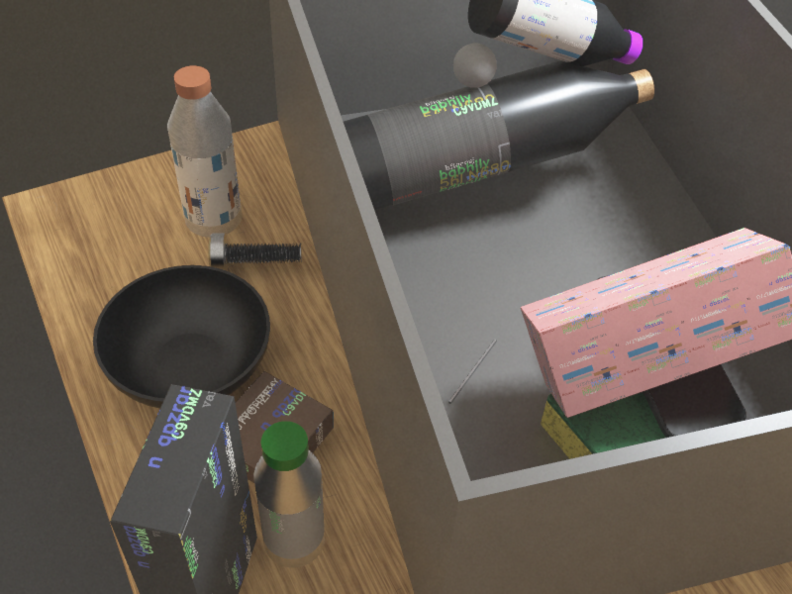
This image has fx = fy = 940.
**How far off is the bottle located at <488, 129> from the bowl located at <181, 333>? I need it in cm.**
about 33.0 centimeters

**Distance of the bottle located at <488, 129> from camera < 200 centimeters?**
yes

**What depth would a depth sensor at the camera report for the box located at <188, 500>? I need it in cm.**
about 52.5 centimeters

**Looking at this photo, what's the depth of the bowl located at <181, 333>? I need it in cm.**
about 83.4 centimeters

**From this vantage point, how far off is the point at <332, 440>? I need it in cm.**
about 77.3 centimeters

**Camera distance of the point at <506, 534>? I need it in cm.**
about 54.2 centimeters

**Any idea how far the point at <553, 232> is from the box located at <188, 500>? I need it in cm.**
about 52.2 centimeters

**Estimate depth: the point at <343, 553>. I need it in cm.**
about 70.8 centimeters

